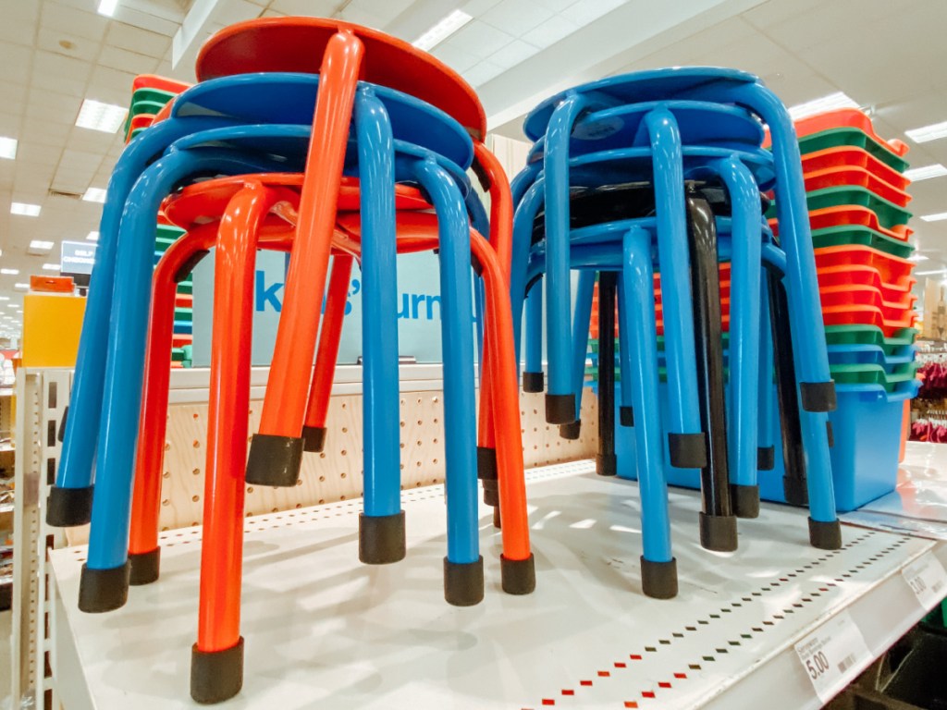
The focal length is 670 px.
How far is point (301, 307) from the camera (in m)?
0.357
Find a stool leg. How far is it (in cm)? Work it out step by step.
Location: (382, 336)
Edges: (366, 89), (386, 562)
Span in the image = √((386 − 366)² + (562 − 89)²) = 473 px
True span ≈ 26.9 cm
Depth = focal length × true span ÷ span in the image = 670 × 26.9 ÷ 473 = 38.1 cm
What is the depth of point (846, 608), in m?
0.475
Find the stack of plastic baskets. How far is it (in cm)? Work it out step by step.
Location: (849, 306)
Edges: (837, 508), (866, 118)
Span in the image = √((866 − 837)² + (508 − 118)²) = 391 px
True span ≈ 41.6 cm
Depth = focal length × true span ÷ span in the image = 670 × 41.6 ÷ 391 = 71.3 cm
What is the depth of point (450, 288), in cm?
41.1
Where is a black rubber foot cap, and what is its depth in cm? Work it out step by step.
Location: (274, 460)
Edges: (246, 475), (302, 445)
Span in the image = √((302 − 246)² + (475 − 445)²) = 64 px
True span ≈ 3.3 cm
Depth = focal length × true span ÷ span in the image = 670 × 3.3 ÷ 64 = 34.5 cm
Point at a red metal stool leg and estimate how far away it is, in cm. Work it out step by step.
Location: (307, 270)
Edges: (269, 482), (345, 31)
Span in the image = √((345 − 269)² + (482 − 31)²) = 457 px
True span ≈ 24.7 cm
Depth = focal length × true span ÷ span in the image = 670 × 24.7 ÷ 457 = 36.2 cm
